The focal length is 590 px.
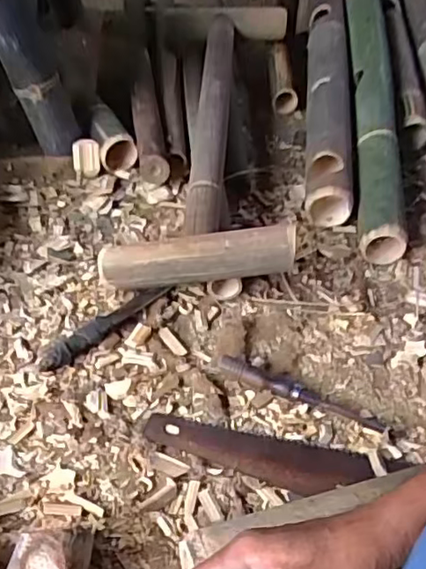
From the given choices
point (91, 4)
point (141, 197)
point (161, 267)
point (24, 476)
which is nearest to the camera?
point (24, 476)

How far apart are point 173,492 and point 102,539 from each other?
93mm

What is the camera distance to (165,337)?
789 mm

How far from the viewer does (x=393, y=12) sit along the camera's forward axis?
144.2cm

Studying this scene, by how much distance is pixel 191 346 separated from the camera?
31.18 inches

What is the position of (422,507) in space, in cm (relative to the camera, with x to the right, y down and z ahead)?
(13.1, 14.0, 35.5)

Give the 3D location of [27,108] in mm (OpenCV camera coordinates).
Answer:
(-299, -265, 1010)

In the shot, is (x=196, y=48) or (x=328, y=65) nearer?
(x=328, y=65)

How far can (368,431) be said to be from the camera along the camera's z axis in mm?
693

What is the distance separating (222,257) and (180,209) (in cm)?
26.6

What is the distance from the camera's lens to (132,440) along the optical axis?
25.87 inches

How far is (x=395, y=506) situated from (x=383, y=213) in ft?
2.072

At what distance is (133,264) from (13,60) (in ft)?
1.357

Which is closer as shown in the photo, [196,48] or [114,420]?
[114,420]

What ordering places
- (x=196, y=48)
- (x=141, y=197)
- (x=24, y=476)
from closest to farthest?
(x=24, y=476)
(x=141, y=197)
(x=196, y=48)

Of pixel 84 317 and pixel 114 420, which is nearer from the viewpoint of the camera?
pixel 114 420

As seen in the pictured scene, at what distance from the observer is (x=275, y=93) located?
4.279 feet

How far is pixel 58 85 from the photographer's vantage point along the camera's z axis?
1.008 m

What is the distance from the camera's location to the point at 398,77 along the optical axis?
1.234 meters

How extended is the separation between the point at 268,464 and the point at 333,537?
0.306 m

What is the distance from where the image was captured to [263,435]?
0.680 m

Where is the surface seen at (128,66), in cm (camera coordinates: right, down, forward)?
(-17.9, -41.8, 132.2)

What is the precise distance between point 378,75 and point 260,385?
2.403 ft
